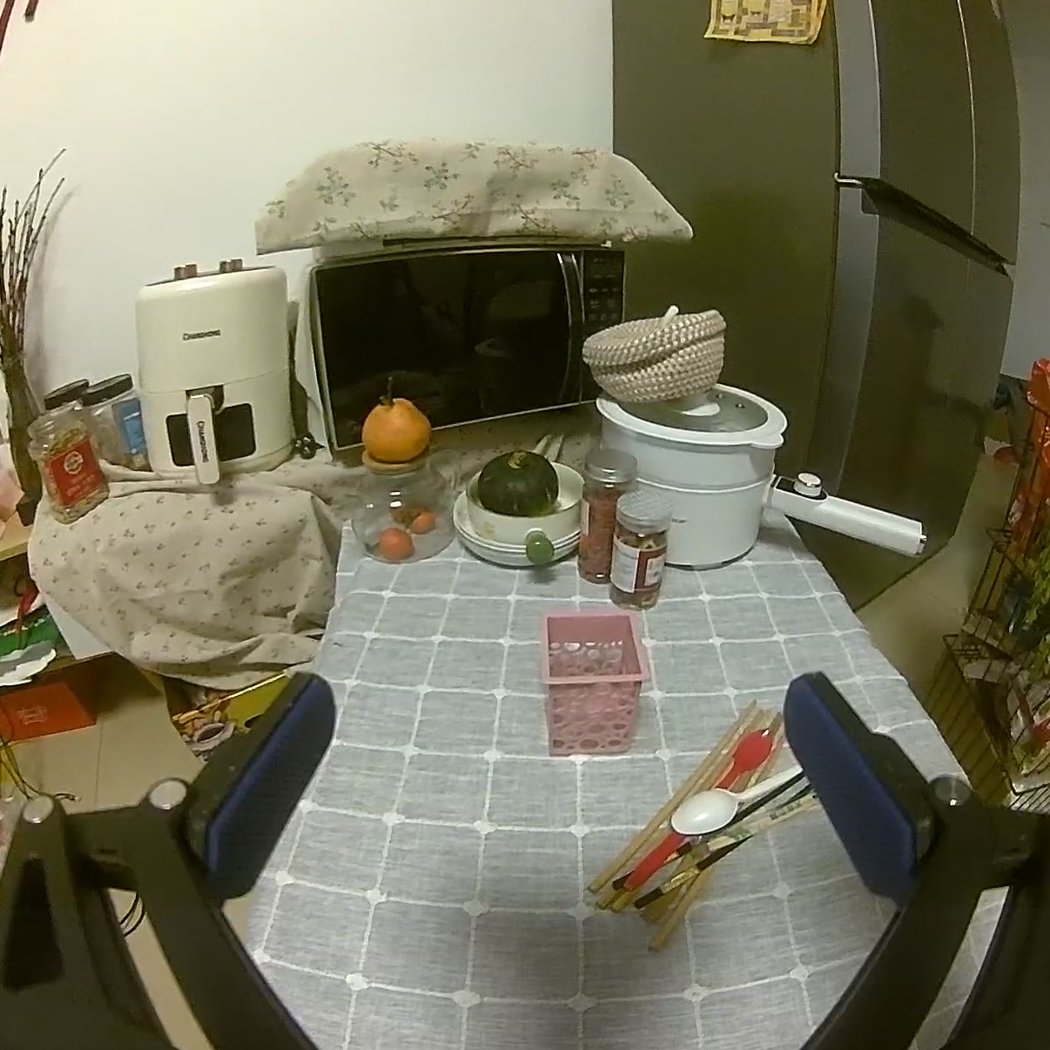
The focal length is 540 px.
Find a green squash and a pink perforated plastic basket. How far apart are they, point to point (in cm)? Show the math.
Green squash: pixel (520, 481), depth ≈ 62.7 cm
Pink perforated plastic basket: pixel (592, 655), depth ≈ 44.0 cm
Offset in the image plane ≈ 17.7 cm
Depth offset = 62.7 − 44.0 = 18.7 cm
Total distance = √(offset in the image plane² + depth offset²) = √(17.7² + 18.7²) = 25.7 cm
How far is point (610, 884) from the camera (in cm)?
30.8
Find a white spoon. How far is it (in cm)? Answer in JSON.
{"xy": [709, 811], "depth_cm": 34.0}
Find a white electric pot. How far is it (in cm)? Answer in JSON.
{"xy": [703, 450], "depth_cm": 54.3}
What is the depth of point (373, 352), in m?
0.614
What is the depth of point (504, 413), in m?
0.745
